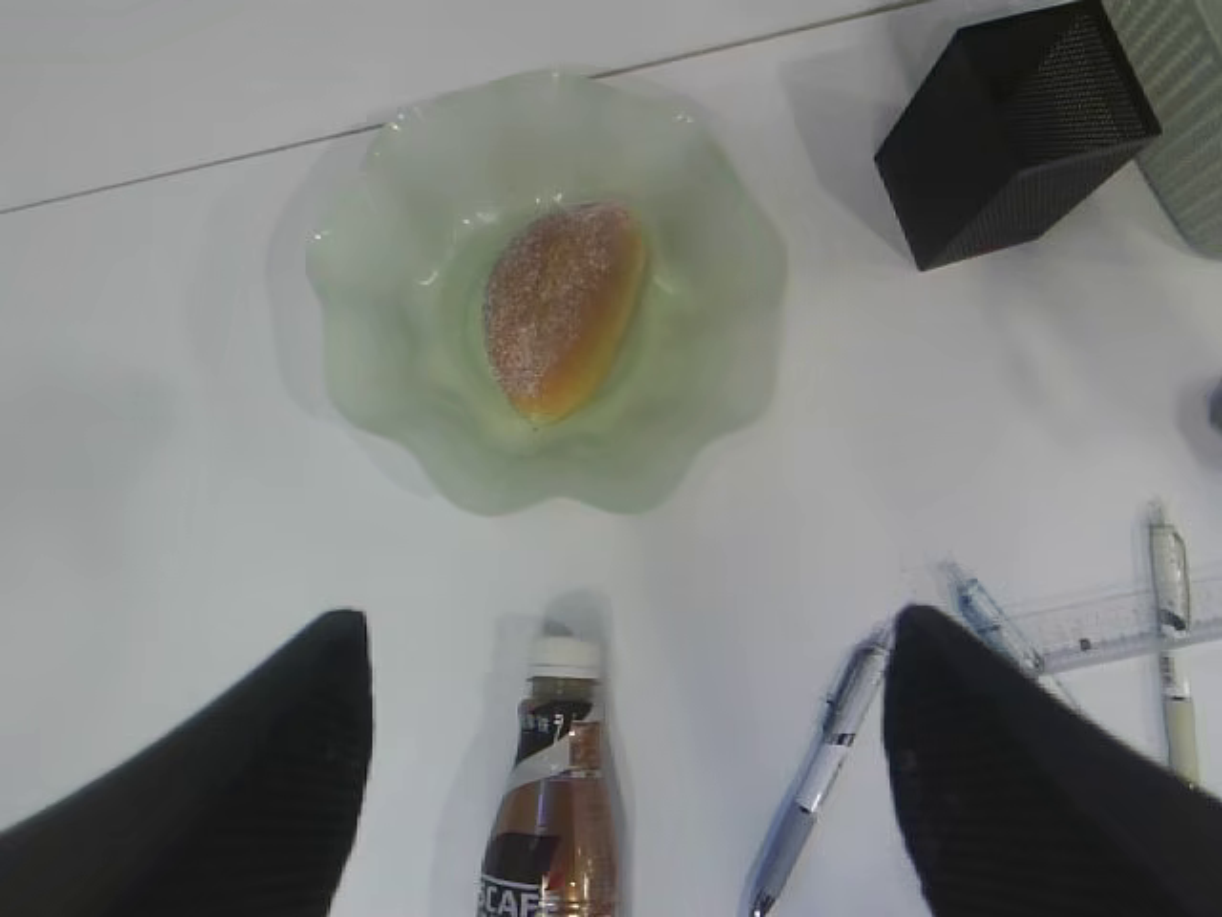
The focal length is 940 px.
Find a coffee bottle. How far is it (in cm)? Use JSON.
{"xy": [552, 814], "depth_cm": 38.0}
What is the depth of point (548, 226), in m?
0.435
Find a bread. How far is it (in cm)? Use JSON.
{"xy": [560, 331], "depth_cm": 41.5}
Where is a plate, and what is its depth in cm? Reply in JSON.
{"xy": [384, 287], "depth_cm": 45.4}
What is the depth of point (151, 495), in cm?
44.7
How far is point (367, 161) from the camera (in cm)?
43.5
